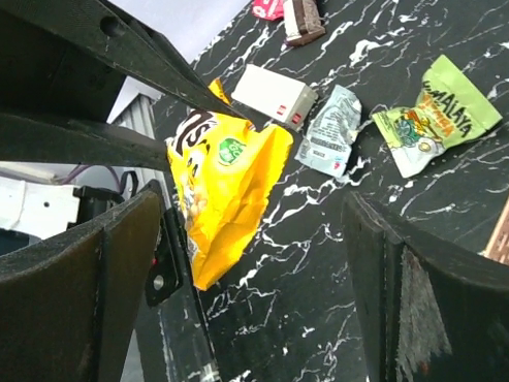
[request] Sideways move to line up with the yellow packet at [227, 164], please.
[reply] Left by 0.008 m
